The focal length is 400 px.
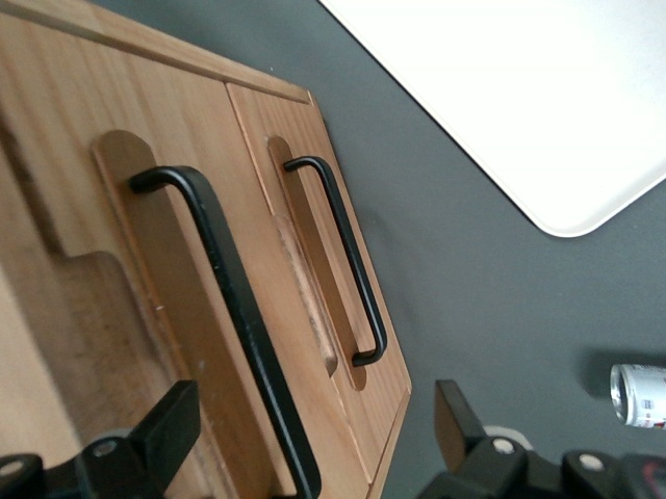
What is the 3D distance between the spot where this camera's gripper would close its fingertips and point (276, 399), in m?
0.02

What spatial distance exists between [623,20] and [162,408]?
415 millimetres

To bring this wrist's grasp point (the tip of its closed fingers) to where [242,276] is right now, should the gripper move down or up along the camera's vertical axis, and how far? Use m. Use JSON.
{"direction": "up", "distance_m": 0.042}

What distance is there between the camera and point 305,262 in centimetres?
28.9

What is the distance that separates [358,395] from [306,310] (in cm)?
9.3

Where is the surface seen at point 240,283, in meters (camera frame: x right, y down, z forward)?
(-0.040, 0.014, 0.164)

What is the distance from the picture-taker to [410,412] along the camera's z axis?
0.47 m

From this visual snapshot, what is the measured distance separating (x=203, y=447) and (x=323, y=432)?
11.0 centimetres

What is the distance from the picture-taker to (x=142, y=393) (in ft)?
0.48

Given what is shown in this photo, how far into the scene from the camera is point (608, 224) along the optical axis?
1.164 ft

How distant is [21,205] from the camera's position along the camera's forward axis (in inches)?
4.89

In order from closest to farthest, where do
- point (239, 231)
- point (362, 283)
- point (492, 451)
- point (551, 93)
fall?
point (492, 451) → point (239, 231) → point (362, 283) → point (551, 93)

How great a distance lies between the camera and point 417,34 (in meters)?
0.37

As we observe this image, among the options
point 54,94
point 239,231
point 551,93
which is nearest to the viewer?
point 54,94

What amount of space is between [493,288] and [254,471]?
0.30m

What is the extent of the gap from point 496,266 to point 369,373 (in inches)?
6.50

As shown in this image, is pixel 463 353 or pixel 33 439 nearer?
pixel 33 439

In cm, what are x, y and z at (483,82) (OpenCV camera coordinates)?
(13.1, -15.2, 36.0)

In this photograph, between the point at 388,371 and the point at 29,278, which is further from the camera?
the point at 388,371

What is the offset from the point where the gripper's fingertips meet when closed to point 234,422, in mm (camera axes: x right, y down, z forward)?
(-37, 24, 25)

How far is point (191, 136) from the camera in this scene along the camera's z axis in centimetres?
20.9

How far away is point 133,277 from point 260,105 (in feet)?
0.59

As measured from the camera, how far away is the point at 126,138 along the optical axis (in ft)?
0.55

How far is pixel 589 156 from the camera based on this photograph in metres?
0.35

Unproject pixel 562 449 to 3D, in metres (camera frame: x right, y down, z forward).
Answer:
(0.236, 0.210, 0.416)

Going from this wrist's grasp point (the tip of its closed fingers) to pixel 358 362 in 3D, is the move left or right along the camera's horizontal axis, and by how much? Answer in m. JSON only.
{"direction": "right", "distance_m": 0.026}

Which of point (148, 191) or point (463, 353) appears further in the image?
point (463, 353)
